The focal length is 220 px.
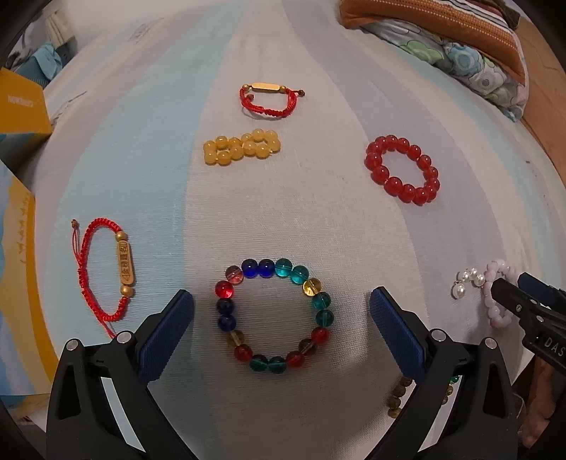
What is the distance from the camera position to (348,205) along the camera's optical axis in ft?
0.461

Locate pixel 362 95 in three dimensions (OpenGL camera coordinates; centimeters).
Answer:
(9.6, 16.3, -20.9)

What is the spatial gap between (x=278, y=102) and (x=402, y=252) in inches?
6.67

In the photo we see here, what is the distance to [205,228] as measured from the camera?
12.6 centimetres

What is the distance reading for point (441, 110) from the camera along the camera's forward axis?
0.233m

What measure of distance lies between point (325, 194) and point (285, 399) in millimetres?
130

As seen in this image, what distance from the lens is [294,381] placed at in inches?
3.83

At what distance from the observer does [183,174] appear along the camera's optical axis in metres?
0.140

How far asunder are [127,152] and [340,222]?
0.188 m

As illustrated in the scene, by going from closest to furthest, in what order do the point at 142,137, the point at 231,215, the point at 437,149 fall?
the point at 231,215 → the point at 142,137 → the point at 437,149

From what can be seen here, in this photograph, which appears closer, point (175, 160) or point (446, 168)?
point (175, 160)

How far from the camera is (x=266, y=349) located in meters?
0.103

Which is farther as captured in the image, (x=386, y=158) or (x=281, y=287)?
(x=386, y=158)

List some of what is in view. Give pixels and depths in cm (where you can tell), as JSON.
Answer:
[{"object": "orange striped cushion", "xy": [442, 25]}, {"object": "yellow bead bracelet", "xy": [242, 146]}, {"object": "red bead bracelet", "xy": [403, 169]}, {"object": "floral pillow", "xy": [470, 59]}, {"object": "multicolour glass-bead bracelet", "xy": [274, 312]}, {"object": "pale striped cloth", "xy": [318, 219], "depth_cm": 13.4}]

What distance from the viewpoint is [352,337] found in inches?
4.27

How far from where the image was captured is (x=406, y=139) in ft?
0.544

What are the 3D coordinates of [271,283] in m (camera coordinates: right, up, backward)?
(-0.005, -0.028, -0.117)

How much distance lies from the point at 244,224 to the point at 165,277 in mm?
58
